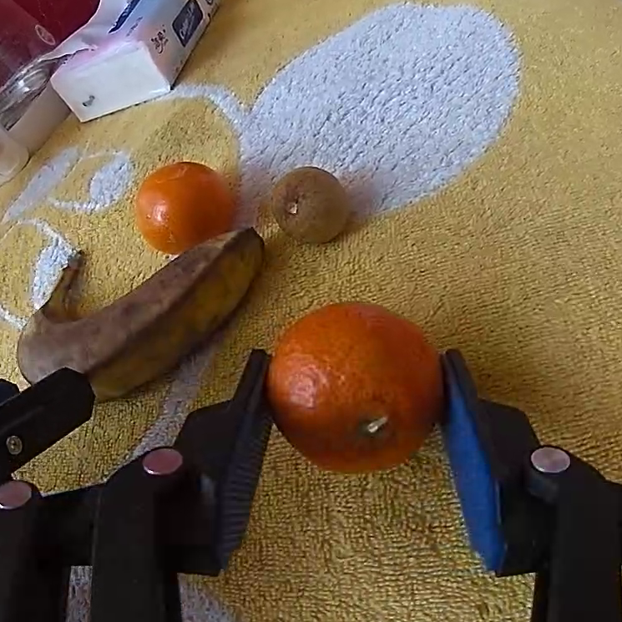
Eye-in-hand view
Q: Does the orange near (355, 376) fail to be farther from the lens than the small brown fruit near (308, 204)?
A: yes
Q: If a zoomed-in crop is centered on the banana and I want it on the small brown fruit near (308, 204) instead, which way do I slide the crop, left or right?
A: right
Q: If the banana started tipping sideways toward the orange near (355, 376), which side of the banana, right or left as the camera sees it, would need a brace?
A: right
